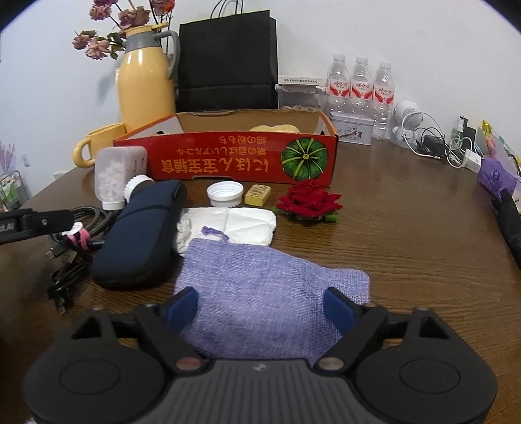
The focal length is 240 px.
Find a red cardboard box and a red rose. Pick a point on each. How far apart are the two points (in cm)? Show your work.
Red cardboard box: pixel (187, 146), depth ≈ 29.8 cm
Red rose: pixel (306, 199), depth ≈ 22.9 cm
Offset in the image plane ≈ 16.5 cm
Depth offset = 29.8 - 22.9 = 6.9 cm
Straight-line distance = sqrt(offset in the image plane^2 + depth offset^2) = sqrt(16.5^2 + 6.9^2) = 17.9 cm
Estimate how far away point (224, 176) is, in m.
0.322
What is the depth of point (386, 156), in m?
0.456
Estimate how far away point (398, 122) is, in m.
0.538
